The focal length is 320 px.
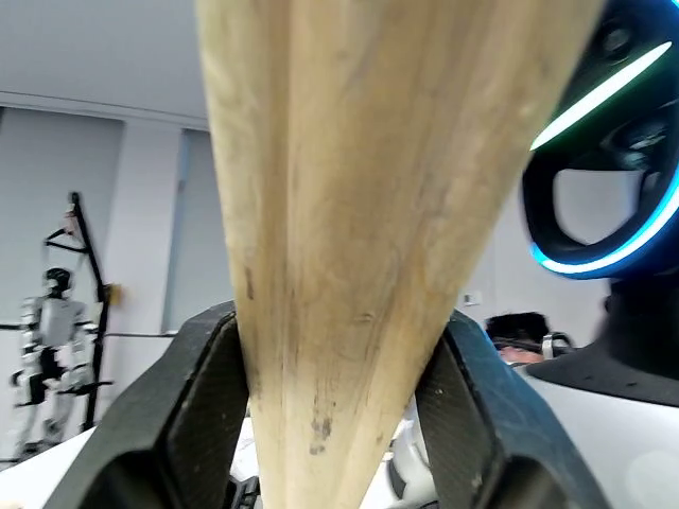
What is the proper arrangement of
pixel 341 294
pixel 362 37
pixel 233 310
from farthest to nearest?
pixel 233 310, pixel 341 294, pixel 362 37

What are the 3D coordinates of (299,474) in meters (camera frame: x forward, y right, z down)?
(0.096, -0.012, 0.059)

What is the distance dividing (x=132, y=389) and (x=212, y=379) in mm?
13

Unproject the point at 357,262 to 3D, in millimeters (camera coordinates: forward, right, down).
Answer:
(54, 3, -3)

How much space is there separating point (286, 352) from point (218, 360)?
1.4 cm

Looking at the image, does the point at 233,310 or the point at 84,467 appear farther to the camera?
the point at 233,310

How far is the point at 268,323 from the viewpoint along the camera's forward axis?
64mm

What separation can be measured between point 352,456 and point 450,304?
57 millimetres

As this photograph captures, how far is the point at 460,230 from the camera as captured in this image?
0.053 meters

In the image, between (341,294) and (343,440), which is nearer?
(341,294)

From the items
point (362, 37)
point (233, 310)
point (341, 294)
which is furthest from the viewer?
point (233, 310)

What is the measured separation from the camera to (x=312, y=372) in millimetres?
70

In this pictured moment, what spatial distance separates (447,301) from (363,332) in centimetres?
1.7

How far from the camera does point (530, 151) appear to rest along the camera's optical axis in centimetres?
4.7

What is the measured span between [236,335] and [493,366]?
0.055m

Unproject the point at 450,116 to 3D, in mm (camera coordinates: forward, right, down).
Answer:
(42, 14, -21)

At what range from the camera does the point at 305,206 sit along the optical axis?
0.050 m

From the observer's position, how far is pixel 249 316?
64 millimetres

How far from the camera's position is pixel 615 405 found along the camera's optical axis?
14.5 cm

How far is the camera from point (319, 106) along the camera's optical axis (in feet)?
0.136

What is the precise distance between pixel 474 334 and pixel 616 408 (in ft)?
0.424

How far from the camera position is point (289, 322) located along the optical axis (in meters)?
0.063
